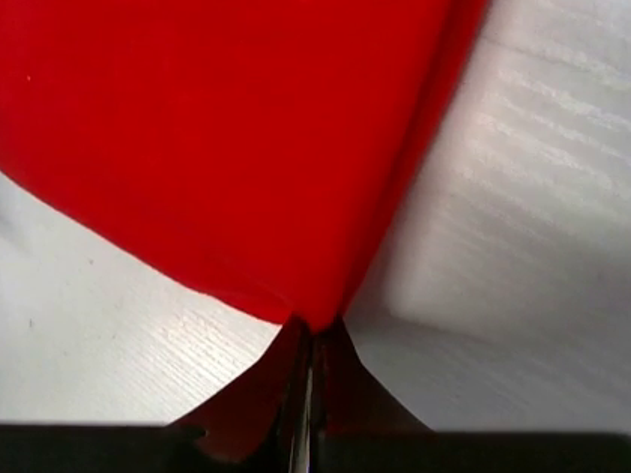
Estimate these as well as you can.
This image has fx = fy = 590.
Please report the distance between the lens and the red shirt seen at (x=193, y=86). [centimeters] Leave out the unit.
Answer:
14.3
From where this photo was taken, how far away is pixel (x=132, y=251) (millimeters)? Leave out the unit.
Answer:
187
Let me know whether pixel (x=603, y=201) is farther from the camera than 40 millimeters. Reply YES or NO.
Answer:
YES
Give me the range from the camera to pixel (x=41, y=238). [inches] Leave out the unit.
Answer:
9.3
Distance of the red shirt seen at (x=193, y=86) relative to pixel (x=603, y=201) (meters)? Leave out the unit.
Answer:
0.095
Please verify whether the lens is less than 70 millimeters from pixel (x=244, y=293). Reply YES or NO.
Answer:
NO
